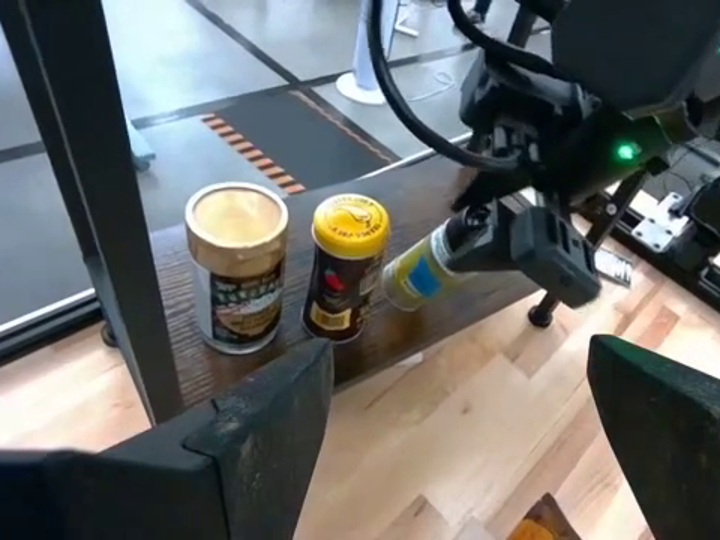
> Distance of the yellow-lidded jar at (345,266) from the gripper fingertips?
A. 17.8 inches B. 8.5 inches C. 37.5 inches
B
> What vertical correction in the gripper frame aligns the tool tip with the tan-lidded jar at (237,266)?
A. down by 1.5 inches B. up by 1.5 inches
A
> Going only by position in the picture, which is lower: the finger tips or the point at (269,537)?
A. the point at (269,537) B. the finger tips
A
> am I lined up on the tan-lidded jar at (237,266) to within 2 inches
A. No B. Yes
A
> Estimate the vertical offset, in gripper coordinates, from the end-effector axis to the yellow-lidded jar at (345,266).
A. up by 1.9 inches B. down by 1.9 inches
B
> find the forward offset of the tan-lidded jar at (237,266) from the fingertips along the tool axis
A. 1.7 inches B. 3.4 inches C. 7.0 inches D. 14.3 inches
C
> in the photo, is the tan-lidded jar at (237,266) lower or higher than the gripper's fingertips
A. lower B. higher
B
